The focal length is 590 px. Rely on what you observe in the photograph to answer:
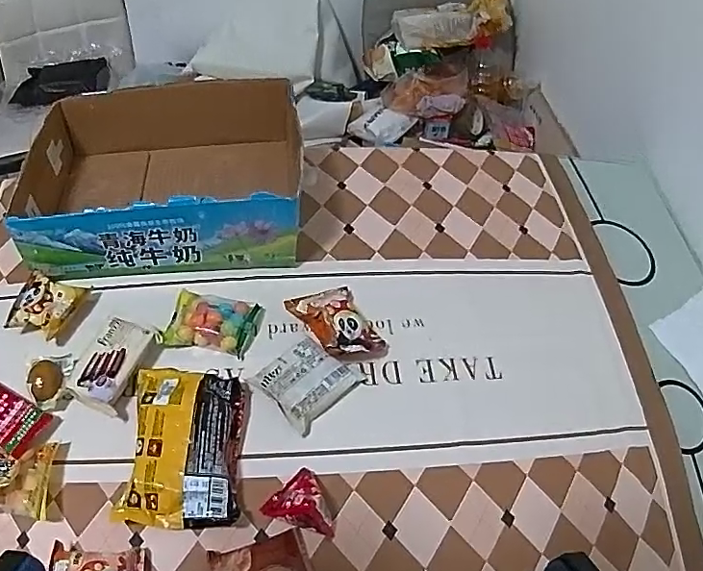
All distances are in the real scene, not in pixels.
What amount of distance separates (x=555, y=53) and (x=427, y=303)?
2.763ft

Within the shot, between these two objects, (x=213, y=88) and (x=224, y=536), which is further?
(x=213, y=88)

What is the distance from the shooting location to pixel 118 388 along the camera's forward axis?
0.543m

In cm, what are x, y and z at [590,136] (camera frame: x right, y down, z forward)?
(47.7, -31.0, 110.1)

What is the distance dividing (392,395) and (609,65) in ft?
2.627

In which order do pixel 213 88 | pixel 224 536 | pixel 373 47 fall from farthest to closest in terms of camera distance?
pixel 373 47, pixel 213 88, pixel 224 536

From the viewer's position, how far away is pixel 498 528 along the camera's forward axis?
0.514 m

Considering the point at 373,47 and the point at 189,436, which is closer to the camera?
the point at 189,436

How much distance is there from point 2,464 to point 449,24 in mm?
1211

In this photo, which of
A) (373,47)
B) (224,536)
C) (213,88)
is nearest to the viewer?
(224,536)

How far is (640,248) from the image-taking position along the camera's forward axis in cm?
78.5

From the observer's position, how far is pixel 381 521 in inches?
20.03

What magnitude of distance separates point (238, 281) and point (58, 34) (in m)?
1.225

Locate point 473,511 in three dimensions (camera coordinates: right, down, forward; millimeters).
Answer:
(118, 207, 523)

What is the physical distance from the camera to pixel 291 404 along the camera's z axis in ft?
1.864

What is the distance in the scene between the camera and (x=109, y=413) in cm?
53.8

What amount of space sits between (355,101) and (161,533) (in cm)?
107.9

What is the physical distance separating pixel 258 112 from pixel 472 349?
1.392 ft

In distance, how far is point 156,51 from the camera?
4.575ft

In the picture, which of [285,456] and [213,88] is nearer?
[285,456]

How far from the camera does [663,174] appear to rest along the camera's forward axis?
87.1 cm

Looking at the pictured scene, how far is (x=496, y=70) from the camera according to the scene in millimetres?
1330

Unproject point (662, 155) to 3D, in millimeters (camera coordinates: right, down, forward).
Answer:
(508, -229, 870)
